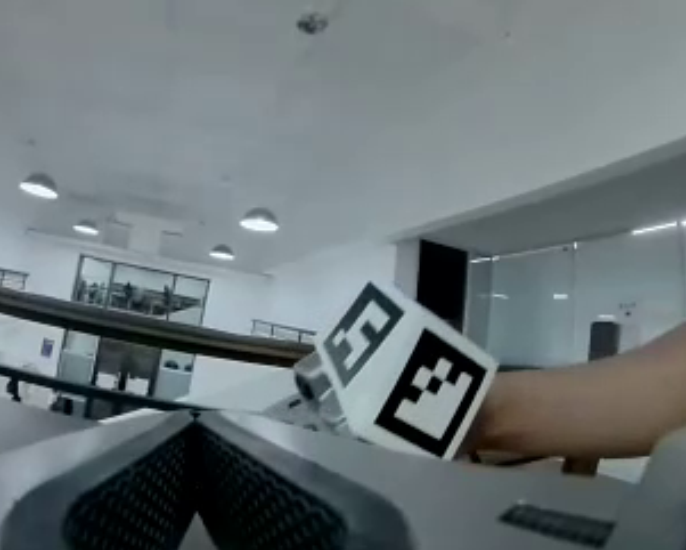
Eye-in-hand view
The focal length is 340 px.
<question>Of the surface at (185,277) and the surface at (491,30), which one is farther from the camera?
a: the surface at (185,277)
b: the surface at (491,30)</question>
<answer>a</answer>
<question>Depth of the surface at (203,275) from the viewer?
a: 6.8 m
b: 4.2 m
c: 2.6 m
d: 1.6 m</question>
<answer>a</answer>
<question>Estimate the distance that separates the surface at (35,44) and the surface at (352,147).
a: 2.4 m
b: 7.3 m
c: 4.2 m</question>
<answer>c</answer>
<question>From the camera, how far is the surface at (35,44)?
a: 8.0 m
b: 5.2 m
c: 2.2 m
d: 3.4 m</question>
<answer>c</answer>
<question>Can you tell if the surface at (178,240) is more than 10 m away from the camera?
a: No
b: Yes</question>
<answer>a</answer>
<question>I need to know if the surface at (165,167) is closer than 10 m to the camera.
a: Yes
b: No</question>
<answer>a</answer>
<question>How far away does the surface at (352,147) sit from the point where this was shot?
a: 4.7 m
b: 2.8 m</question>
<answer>a</answer>
